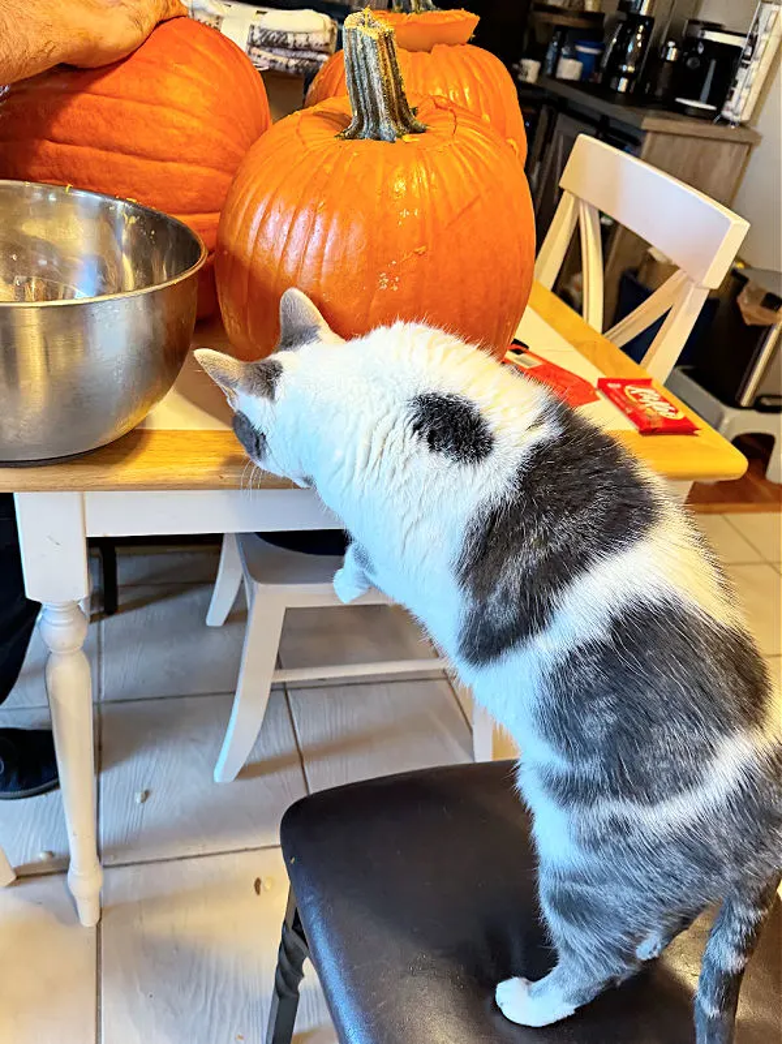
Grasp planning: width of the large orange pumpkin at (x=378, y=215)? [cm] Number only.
36
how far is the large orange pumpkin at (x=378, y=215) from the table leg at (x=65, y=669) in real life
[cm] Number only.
70
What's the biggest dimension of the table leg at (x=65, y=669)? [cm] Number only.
55
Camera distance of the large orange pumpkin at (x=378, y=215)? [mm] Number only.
1409
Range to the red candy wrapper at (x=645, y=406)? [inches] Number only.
65
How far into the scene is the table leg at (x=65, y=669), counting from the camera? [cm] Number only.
160
